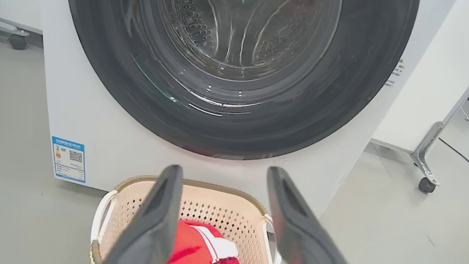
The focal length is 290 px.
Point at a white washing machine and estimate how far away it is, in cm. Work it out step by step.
Location: (228, 20)
Edges: (46, 65), (396, 65)
Span in pixels = 396 - 46 = 350 px
Physical span ≈ 53.7 cm
Distance from the camera = focal length * physical span / span in pixels = 290 * 53.7 / 350 = 44.5 cm
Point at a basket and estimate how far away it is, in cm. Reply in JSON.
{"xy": [218, 205], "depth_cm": 54.3}
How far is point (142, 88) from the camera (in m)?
0.462
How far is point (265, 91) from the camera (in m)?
0.474
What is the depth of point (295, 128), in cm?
45.5
